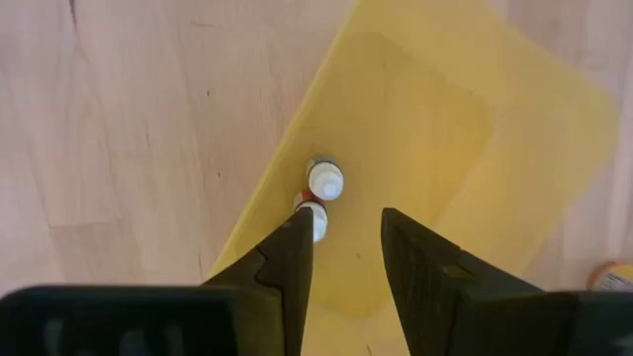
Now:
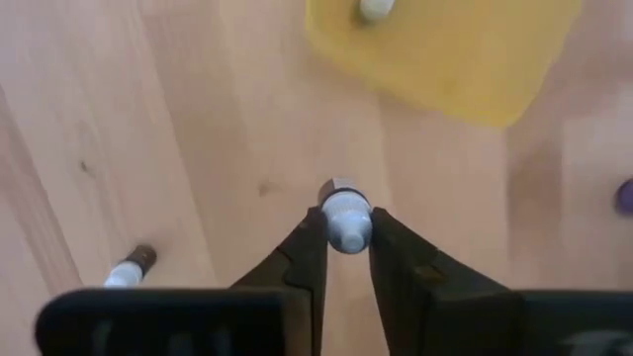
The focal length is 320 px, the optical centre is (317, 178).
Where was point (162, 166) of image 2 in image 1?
out of view
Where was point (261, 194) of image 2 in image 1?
out of view
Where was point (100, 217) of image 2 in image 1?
out of view
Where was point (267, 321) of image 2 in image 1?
on the gripper
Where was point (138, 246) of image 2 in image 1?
out of view
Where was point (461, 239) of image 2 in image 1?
out of view
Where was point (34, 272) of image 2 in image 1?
out of view
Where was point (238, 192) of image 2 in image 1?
out of view
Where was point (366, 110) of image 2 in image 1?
hidden
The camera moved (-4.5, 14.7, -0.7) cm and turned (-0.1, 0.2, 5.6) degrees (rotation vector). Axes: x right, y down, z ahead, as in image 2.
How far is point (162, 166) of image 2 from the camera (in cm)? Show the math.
In image 1: out of view, so can't triangulate
Depth by eye ≈ 21.2 cm
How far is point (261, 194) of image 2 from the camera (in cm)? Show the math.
In image 1: out of view, so can't triangulate
Depth by eye ≈ 22.3 cm
